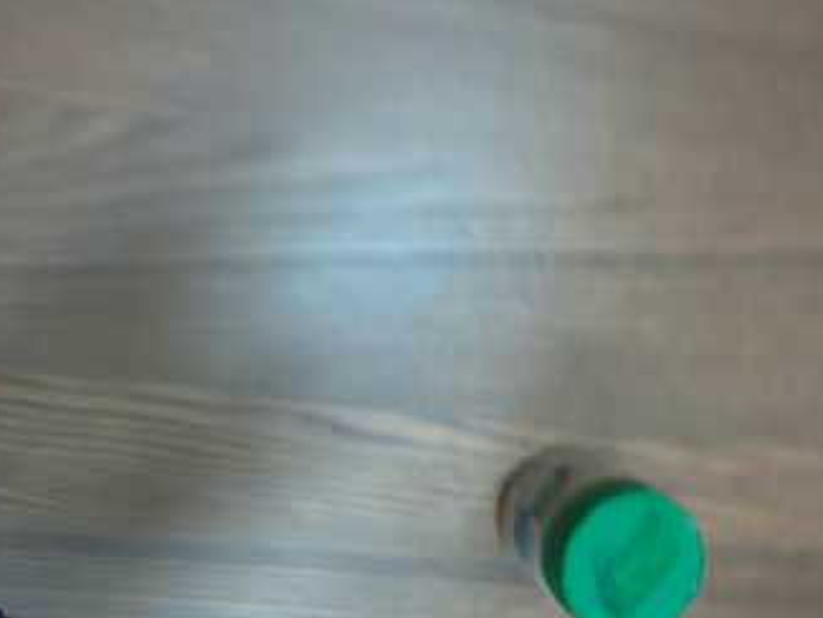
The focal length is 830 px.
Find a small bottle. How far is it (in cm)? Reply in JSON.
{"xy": [601, 538], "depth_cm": 34.2}
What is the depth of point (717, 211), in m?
0.432
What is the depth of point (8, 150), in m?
0.358
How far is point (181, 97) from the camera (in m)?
0.371
